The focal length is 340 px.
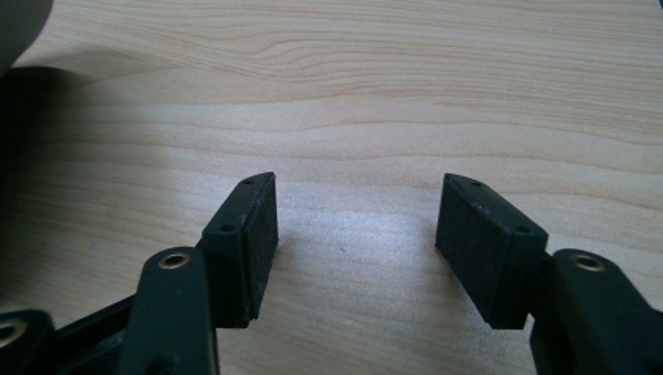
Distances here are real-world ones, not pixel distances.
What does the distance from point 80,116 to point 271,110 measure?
0.083m

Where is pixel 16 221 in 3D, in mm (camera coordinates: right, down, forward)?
(-114, 12, 122)

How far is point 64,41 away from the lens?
171 millimetres

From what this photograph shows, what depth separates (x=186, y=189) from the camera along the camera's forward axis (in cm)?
12.5

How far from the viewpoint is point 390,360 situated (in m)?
0.097

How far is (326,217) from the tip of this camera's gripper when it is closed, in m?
0.013

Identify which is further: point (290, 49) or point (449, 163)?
point (290, 49)

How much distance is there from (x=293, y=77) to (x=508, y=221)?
111 millimetres

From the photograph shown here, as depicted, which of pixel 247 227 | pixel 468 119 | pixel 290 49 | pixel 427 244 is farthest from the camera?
pixel 290 49

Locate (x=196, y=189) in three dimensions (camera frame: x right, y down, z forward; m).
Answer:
(-0.050, 0.001, 0.125)

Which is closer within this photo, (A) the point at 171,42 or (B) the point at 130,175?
(B) the point at 130,175

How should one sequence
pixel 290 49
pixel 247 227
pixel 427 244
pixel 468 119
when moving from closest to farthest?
pixel 247 227
pixel 427 244
pixel 468 119
pixel 290 49

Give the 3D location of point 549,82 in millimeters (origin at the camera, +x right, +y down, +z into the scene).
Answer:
(95, -45, 146)

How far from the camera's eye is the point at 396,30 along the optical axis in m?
0.163

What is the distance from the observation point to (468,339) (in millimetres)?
99

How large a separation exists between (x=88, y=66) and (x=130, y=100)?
0.119 feet

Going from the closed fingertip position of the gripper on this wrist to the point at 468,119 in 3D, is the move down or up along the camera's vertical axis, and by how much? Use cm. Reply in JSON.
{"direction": "up", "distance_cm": 3.4}

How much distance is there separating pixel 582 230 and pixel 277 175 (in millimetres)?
107

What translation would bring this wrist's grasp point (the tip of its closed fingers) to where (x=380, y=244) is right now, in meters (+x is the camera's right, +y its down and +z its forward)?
(0.008, 0.013, 0.001)

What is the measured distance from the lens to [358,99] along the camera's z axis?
143 millimetres

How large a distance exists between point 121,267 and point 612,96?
0.200m

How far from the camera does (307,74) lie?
151mm

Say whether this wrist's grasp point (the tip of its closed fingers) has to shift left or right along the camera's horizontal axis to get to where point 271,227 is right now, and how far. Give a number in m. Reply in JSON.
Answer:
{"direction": "left", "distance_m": 0.025}

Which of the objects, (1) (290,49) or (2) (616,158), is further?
(1) (290,49)

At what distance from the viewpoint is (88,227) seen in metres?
0.119

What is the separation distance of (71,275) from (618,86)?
22.3cm

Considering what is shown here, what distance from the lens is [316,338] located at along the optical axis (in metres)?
0.101
